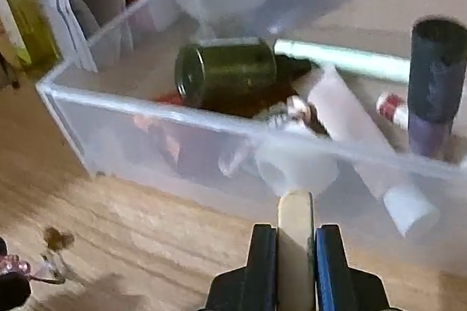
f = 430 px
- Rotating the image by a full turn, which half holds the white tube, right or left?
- Right
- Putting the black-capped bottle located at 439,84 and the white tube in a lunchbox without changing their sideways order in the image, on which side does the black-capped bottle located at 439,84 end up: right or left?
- Right
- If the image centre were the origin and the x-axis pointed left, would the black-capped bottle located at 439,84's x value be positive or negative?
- Negative
